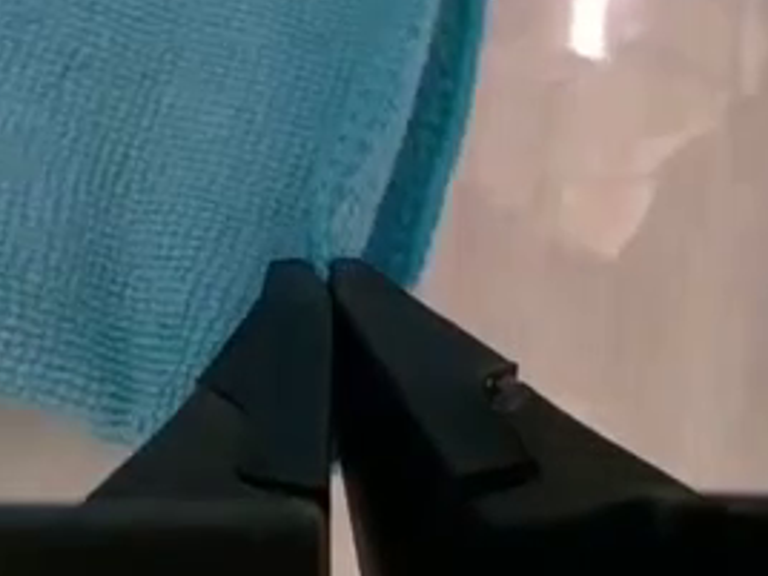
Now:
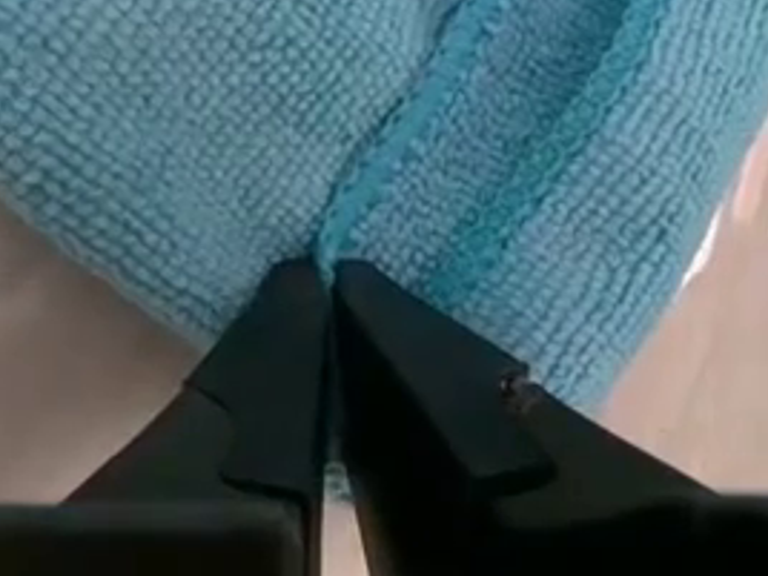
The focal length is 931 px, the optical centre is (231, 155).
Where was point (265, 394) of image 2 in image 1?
on the gripper
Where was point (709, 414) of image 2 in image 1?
hidden
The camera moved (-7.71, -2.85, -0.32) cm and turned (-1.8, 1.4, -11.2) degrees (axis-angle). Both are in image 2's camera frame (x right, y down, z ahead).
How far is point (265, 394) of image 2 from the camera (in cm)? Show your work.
In image 1: it moves with the camera, so can't triangulate
Depth: about 7.2 cm
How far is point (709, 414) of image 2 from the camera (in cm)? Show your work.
In image 1: hidden, so can't triangulate
Depth: about 16.2 cm
